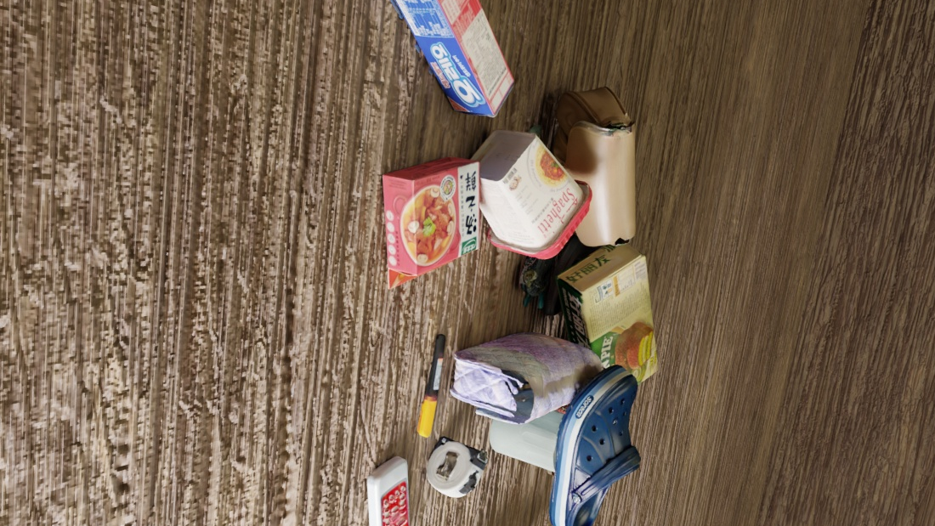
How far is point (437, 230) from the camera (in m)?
0.817
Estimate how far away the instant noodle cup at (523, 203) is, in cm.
91.7
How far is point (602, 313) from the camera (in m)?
1.085
